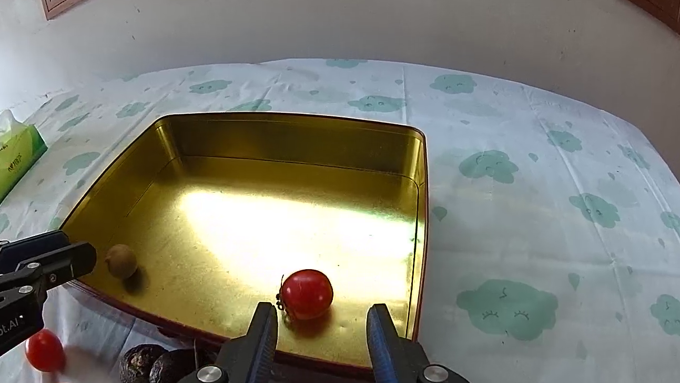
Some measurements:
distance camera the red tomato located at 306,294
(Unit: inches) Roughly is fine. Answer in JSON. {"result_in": 7}
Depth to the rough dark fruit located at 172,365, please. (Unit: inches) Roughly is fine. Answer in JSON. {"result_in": 5}
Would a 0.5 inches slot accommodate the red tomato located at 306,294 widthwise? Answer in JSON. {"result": false}
